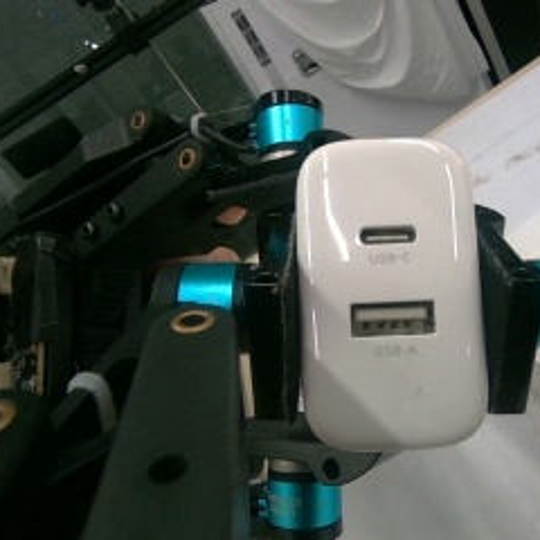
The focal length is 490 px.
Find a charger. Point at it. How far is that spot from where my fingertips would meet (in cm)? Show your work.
Where the fingertips would meet: pixel (375, 307), depth ≈ 11.2 cm
Charger: pixel (394, 295), depth ≈ 8.4 cm
Forward = object depth − fingertip depth = 8.4 − 11.2 = -2.8 cm
Right of the fingertips ≈ 0.1 cm
Down from the fingertips ≈ -0.4 cm
Total distance = √(forward² + right² + down²) = √((-2.8)² + 0.1² + (-0.4)²) = 2.8 cm
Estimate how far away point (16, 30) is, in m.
1.653
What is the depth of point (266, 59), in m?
1.510
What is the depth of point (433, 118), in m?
1.720
